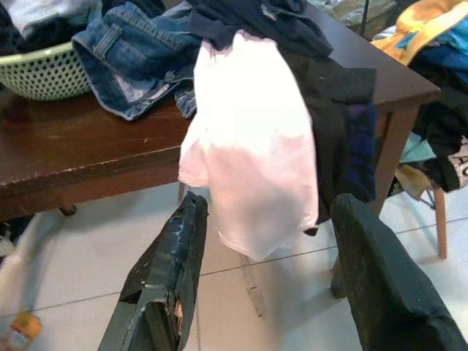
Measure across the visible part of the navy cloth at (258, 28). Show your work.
Physical size ≈ 18.9 cm
Endpoints: (191, 28), (319, 28)
Size in pixels = 319 − 191 = 128 px
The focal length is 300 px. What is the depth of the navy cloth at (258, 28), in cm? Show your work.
Depth = focal length × physical size ÷ size in pixels = 300 × 18.9 ÷ 128 = 44.3 cm
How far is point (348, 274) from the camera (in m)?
0.09
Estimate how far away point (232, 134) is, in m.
0.38
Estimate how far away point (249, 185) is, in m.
0.41
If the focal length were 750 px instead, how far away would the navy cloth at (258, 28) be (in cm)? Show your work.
Depth = focal length × physical size ÷ size in pixels = 750 × 18.9 ÷ 128 = 110.7 cm
